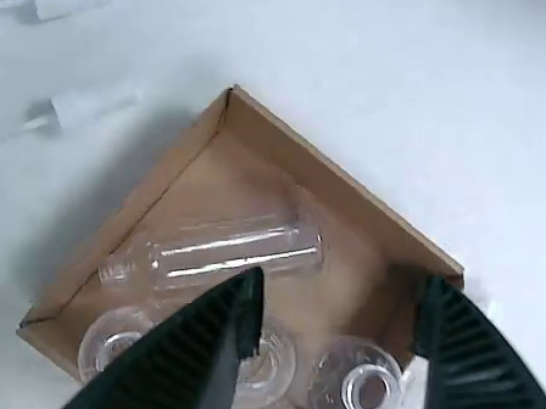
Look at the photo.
Along the camera's viewing axis, the point at 11,256 is 303 mm out.
The camera sees the box at 132,219 at a depth of 307 mm.
The point at 300,387 lies at roughly 319 mm from the camera.
Between the point at 300,387 and the box at 132,219, the distance is 137 mm.
Of the point at 447,121 and the point at 188,386, the one sitting further away is the point at 447,121.
Measured from the camera, the farther of the point at 494,359 and the point at 173,77 is the point at 173,77.
The estimated distance from the point at 494,359 to the point at 447,121 is 284 mm.
The camera is separated from the point at 268,83 by 345 mm.
